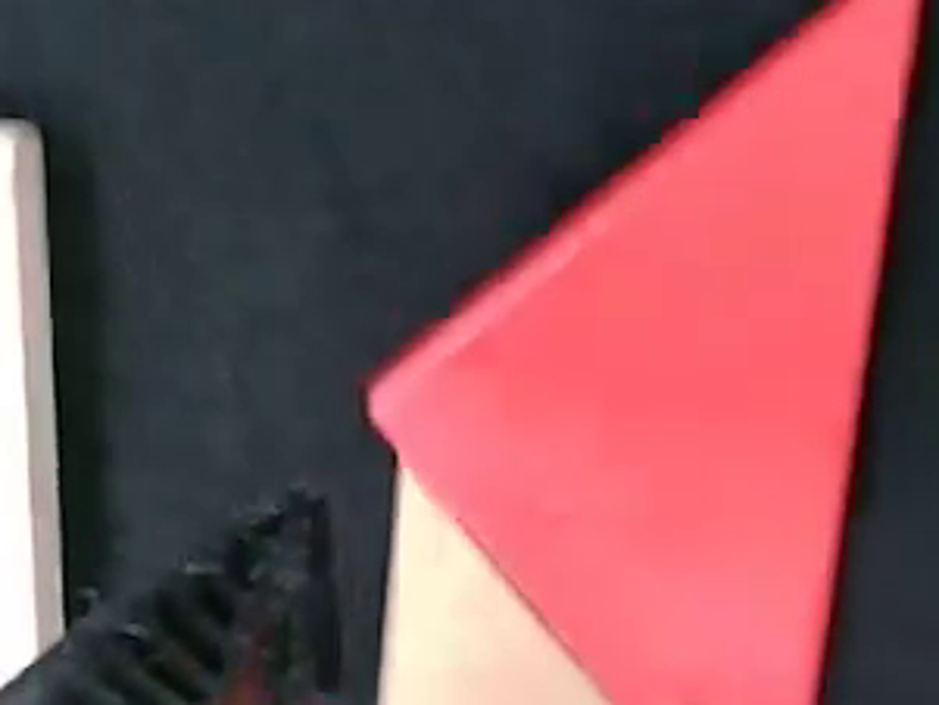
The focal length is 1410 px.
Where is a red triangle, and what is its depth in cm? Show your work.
Pixel: (700, 400)
Endpoints: (406, 354), (853, 421)
Span in pixels = sqrt((853 - 406)^2 + (421 - 354)^2) = 452 px
Real span ≈ 4.4 cm
Depth = focal length * real span / span in pixels = 1410 * 4.4 / 452 = 13.7 cm
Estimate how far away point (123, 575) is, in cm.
15.5
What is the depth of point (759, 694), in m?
0.146
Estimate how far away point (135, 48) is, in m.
0.143
